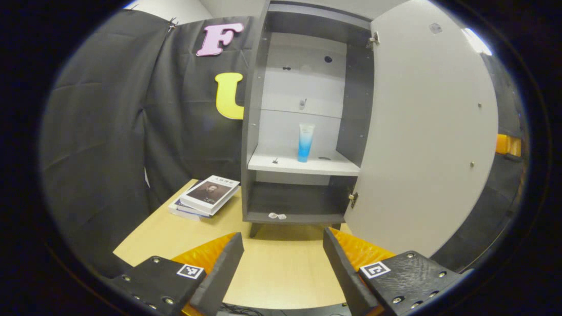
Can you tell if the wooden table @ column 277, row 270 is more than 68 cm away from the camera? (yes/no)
No
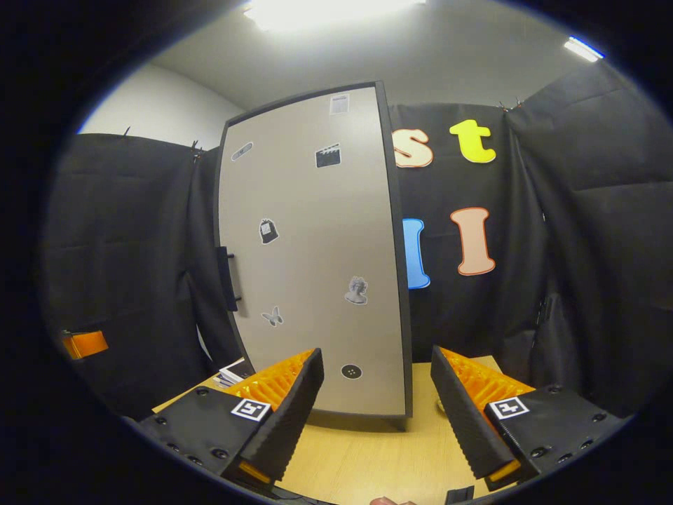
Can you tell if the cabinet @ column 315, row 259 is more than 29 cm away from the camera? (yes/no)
Yes
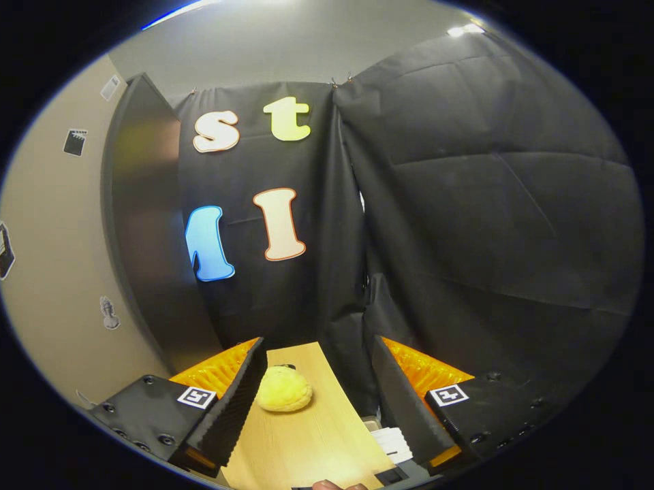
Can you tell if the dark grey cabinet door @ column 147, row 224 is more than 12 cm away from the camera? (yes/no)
Yes
